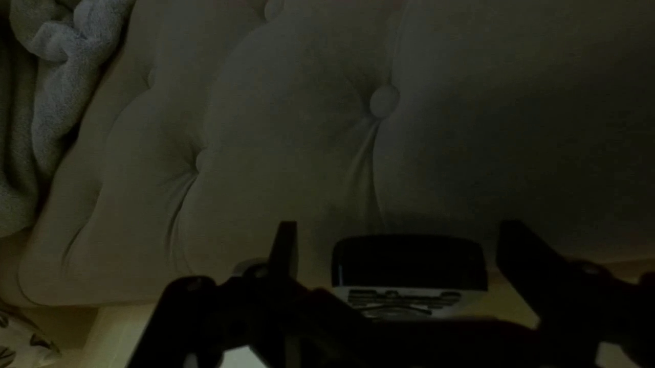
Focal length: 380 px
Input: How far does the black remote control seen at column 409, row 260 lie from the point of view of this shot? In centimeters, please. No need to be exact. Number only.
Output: 16
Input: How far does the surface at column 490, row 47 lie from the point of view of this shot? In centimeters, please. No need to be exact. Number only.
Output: 17
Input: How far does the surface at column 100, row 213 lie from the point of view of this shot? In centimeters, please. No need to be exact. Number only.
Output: 35
